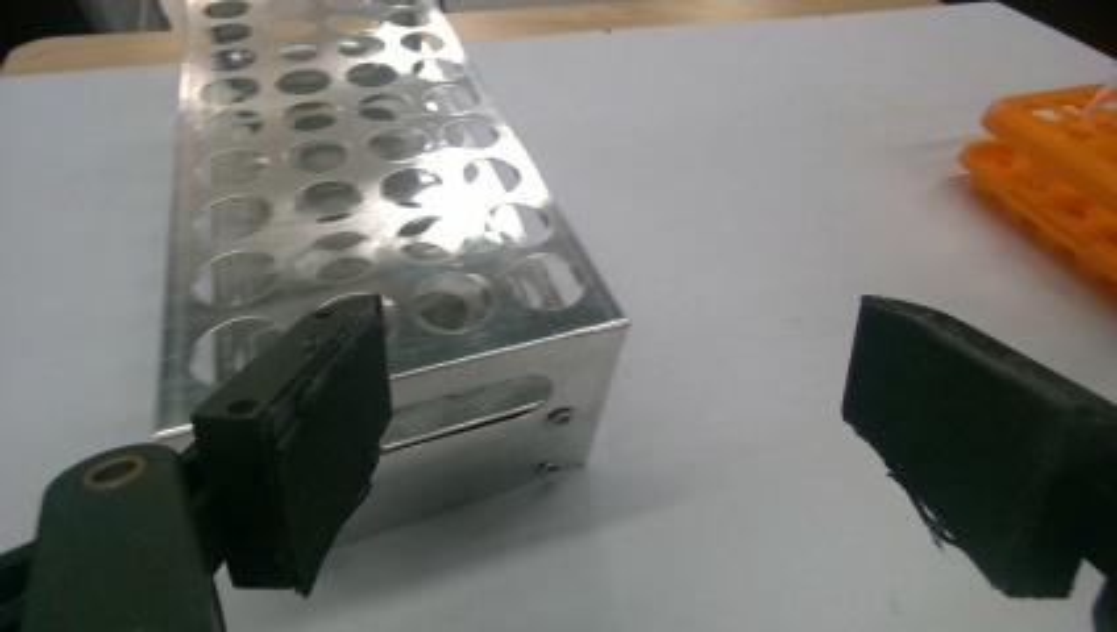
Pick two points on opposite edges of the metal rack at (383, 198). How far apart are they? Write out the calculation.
Physical size ≈ 10.7 cm
Opposite edges: (166, 264), (601, 278)
Size in the image = sqrt((601 - 166)^2 + (278 - 264)^2) = 435 px
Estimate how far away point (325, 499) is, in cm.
7.2
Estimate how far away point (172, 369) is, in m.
0.118
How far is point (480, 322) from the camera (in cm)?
13.4
